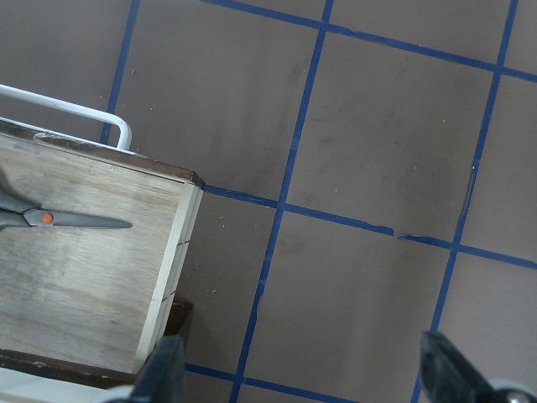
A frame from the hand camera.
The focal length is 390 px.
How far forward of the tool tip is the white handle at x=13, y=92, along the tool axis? 8.6 in
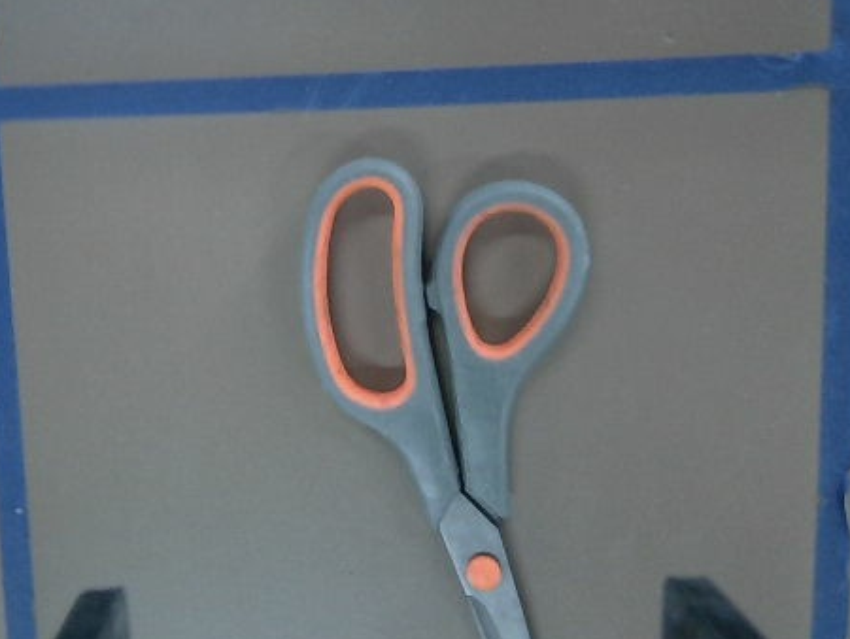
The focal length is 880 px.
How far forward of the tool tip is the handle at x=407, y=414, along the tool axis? 3.6 in
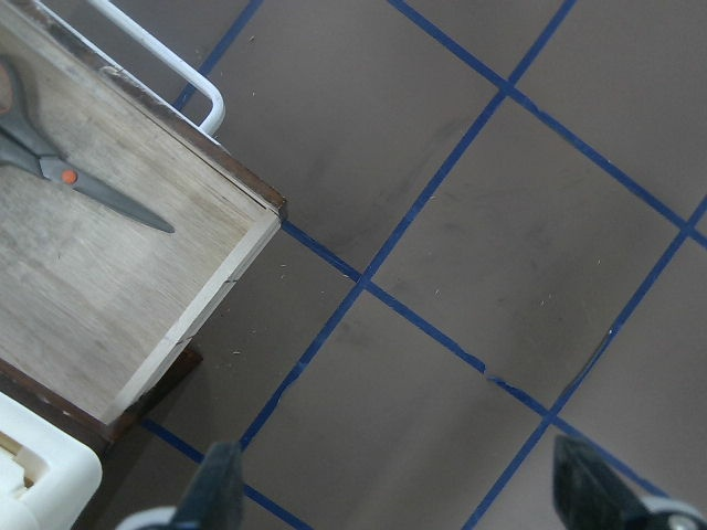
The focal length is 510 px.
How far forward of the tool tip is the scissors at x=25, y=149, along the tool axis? 8.5 in
